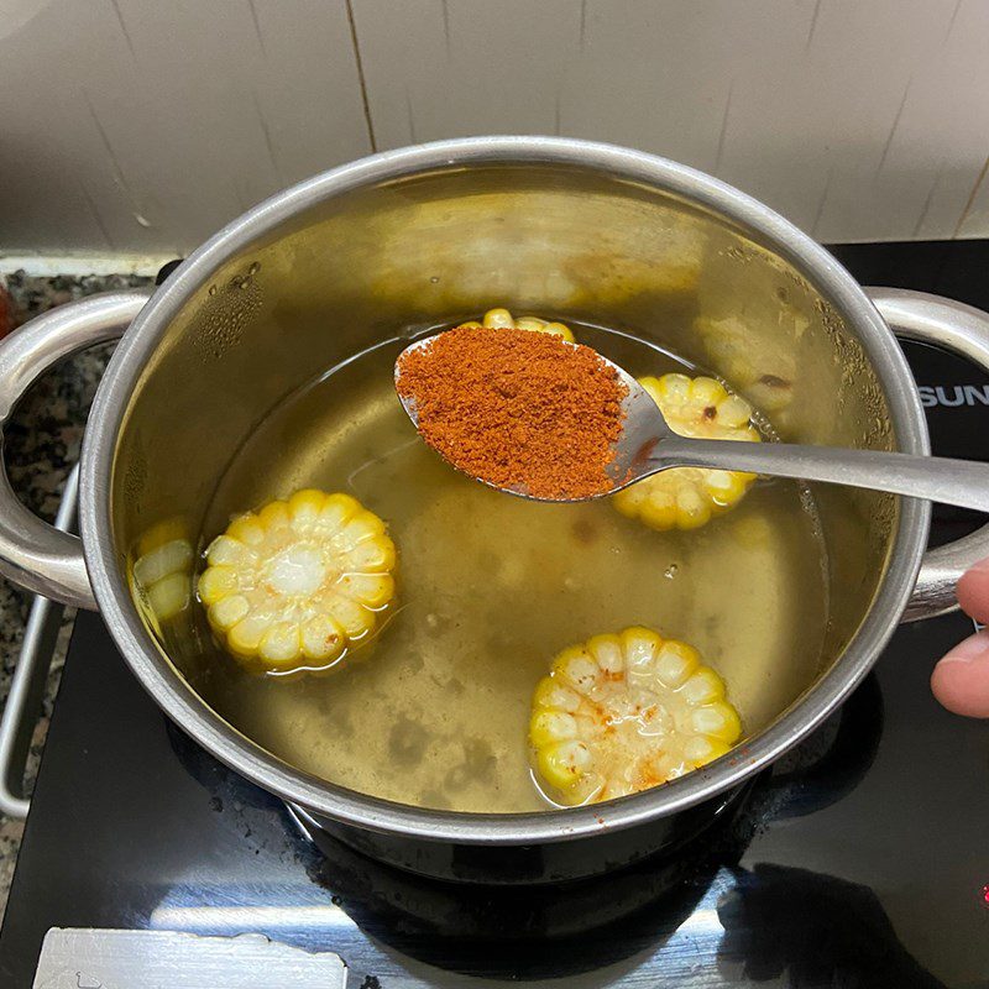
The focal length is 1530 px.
Need depth of the yellow broth from the camera.
It's about 39.4 centimetres away.

Need depth of the chili powder mound from the camera.
It's about 37.8 centimetres away.

Need depth of the pot rim from the camera.
It's about 29.5 centimetres away.

Need depth of the corn cob core seen at [626, 716] from the camera.
It's about 36.6 centimetres away.

how wide would u say the pot rim is
Close to 17.5 centimetres.

